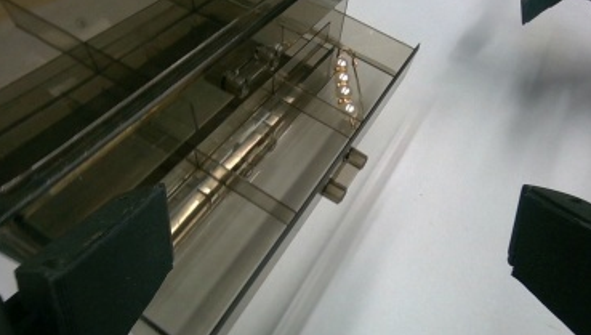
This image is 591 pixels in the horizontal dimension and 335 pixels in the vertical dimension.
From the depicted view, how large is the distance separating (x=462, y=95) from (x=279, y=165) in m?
0.182

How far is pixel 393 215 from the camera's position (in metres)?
0.234

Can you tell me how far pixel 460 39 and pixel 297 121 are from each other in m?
0.210

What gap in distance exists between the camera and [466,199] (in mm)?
245

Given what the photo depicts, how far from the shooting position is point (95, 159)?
119mm

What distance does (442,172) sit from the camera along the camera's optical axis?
25.7 cm

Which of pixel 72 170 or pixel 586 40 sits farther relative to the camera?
pixel 586 40

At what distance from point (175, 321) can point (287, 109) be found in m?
0.165

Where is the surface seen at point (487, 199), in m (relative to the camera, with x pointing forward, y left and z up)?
(0.246, -0.140, -0.023)

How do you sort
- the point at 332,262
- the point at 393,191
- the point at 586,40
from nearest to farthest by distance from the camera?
the point at 332,262
the point at 393,191
the point at 586,40

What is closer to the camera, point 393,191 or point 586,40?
point 393,191

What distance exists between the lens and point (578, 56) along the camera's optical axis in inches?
13.87

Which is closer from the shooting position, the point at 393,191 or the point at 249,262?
the point at 249,262

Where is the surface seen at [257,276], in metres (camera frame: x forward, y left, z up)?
(0.136, 0.015, -0.043)

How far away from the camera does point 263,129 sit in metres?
0.261

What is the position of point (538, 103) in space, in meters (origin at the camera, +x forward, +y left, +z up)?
(0.308, -0.223, 0.059)

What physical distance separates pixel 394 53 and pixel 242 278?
0.588ft

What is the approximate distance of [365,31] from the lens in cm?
24.2

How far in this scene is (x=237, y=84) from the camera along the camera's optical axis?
16.1 cm

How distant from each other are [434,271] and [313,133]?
0.129 m

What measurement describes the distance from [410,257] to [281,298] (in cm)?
8.6

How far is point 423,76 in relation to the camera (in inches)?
12.47

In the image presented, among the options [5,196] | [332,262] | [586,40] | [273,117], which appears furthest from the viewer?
[586,40]
